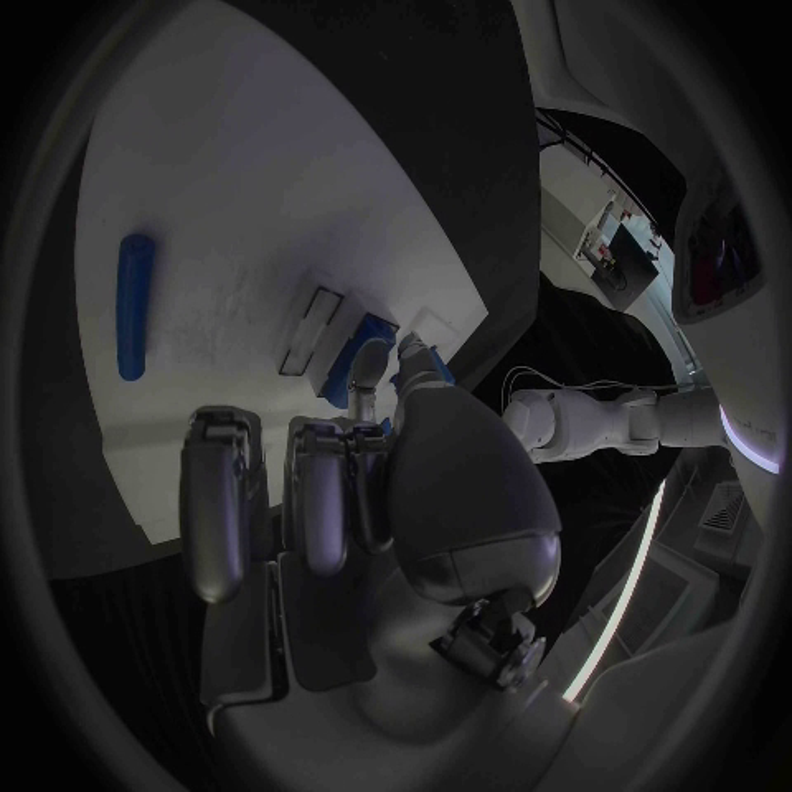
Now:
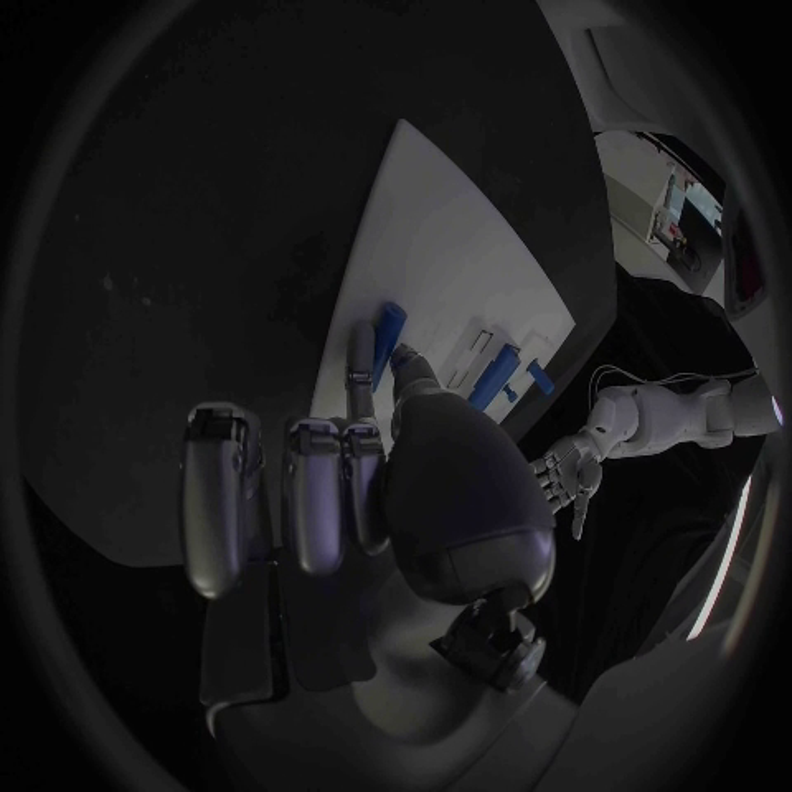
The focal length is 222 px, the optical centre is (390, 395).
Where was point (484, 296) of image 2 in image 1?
[326, 237]
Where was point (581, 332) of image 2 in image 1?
[495, 327]
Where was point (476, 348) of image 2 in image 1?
[317, 321]
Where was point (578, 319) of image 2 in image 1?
[491, 310]
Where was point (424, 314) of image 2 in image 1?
[209, 260]
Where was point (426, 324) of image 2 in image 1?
[217, 277]
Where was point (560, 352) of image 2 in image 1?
[470, 344]
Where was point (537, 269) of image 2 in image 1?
[429, 217]
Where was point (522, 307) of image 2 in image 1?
[405, 270]
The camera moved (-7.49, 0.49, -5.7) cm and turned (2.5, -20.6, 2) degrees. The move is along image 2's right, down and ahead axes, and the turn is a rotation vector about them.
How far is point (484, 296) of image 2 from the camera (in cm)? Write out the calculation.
Match in image 1: (326, 237)
Lens distortion: too large to triangulate
Depth by eye ≈ 16.8 cm
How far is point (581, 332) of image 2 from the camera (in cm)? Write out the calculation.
Match in image 1: (495, 327)
Lens distortion: too large to triangulate
Depth by eye ≈ 36.5 cm
